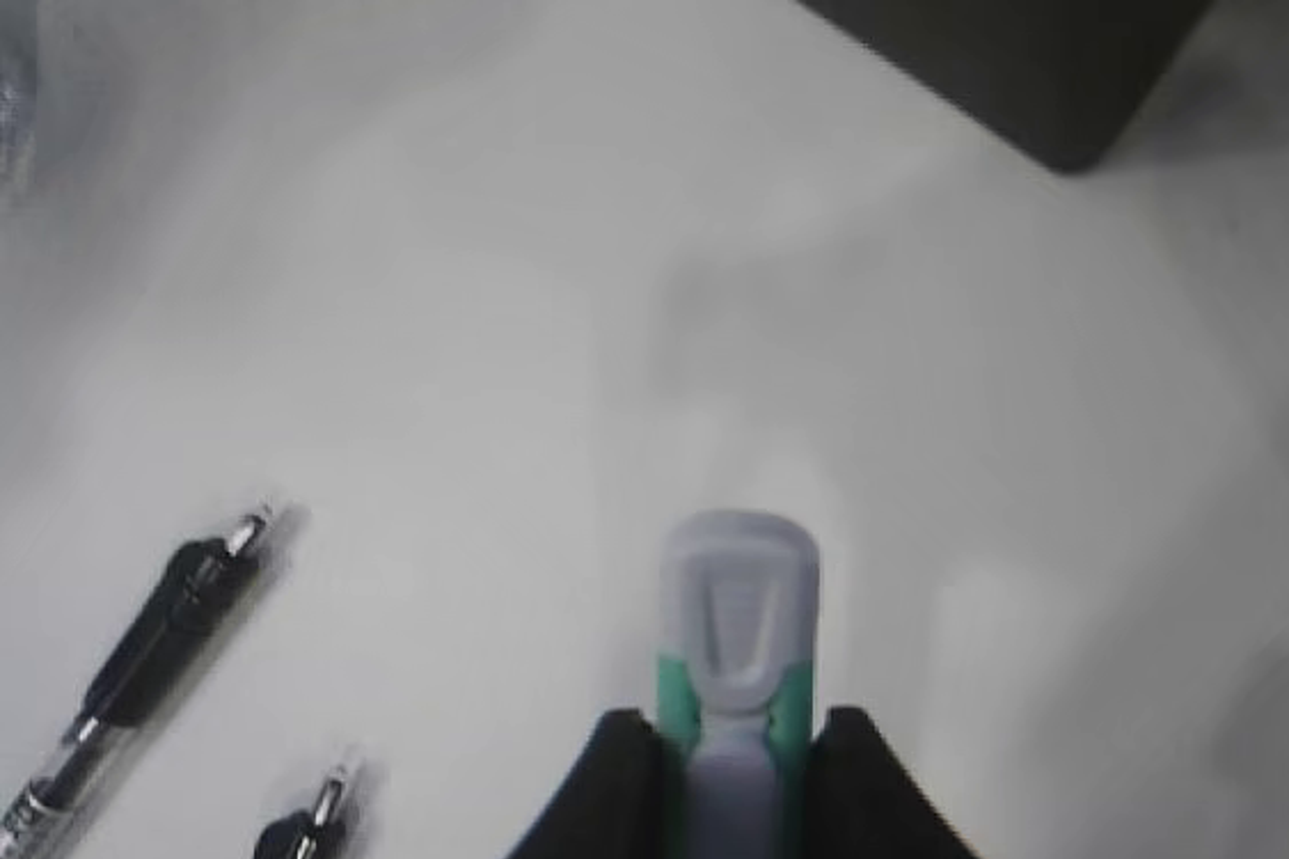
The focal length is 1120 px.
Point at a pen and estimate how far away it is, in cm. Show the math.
Pixel: (211, 571)
Opposite edges: (94, 681), (144, 718)
Size in pixels = sqrt((144 - 94)^2 + (718 - 681)^2) = 62 px
Real size ≈ 1.3 cm
Distance = focal length * real size / size in pixels = 1120 * 1.3 / 62 = 23.5 cm
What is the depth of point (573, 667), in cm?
21.7
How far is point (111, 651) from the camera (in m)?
0.244
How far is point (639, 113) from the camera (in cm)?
21.8
